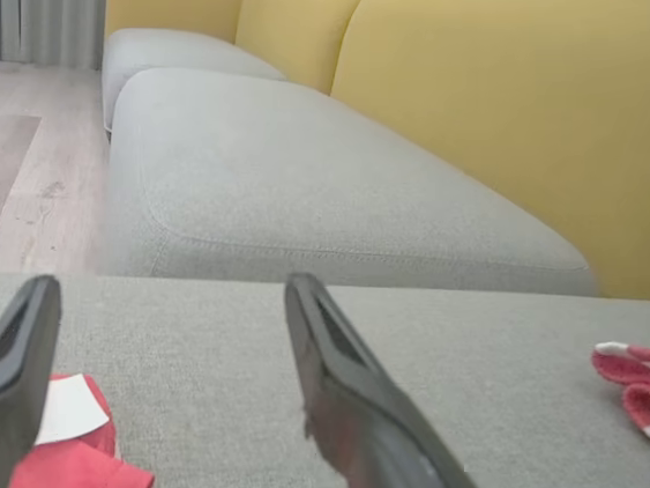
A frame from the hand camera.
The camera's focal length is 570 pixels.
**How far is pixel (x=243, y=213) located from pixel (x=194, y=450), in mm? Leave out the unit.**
394

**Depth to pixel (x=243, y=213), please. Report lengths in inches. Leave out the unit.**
24.0

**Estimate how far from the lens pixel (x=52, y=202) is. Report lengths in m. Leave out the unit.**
1.329

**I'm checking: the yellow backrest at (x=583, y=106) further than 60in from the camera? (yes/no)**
no

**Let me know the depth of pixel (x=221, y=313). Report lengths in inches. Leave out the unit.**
14.1

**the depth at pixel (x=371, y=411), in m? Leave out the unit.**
0.079

